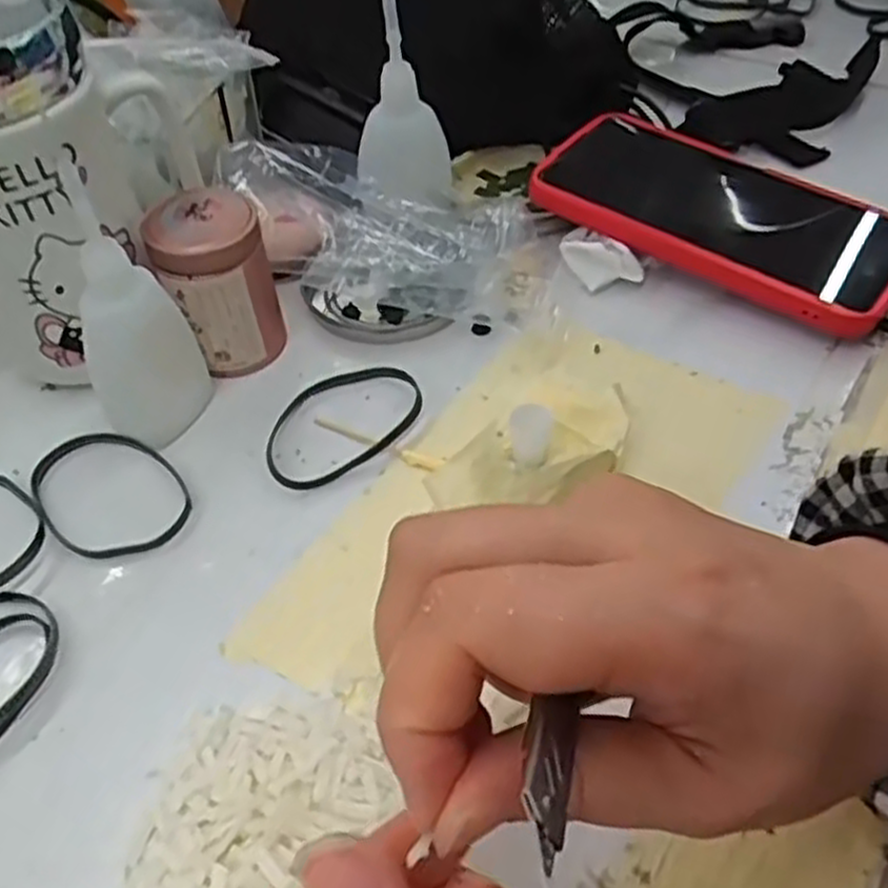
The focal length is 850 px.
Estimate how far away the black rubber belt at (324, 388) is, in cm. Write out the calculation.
Edges: (267, 466), (414, 378)
Actual size: about 6.8 cm
Size in pixels = sqrt((414 - 267)^2 + (466 - 378)^2) = 171 px
Distance from the camera = focal length * actual size / size in pixels = 850 * 6.8 / 171 = 33.8 cm
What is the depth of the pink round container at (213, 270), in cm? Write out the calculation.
Edges: (189, 190), (244, 375)
Actual size: about 7.9 cm
Size in pixels = sqrt((244 - 189)^2 + (375 - 190)^2) = 193 px
Distance from the camera = focal length * actual size / size in pixels = 850 * 7.9 / 193 = 34.8 cm
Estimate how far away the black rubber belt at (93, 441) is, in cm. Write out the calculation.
Edges: (32, 498), (191, 498)
Actual size: about 6.0 cm
Size in pixels = 191 - 32 = 159 px
Distance from the camera = focal length * actual size / size in pixels = 850 * 6.0 / 159 = 32.1 cm
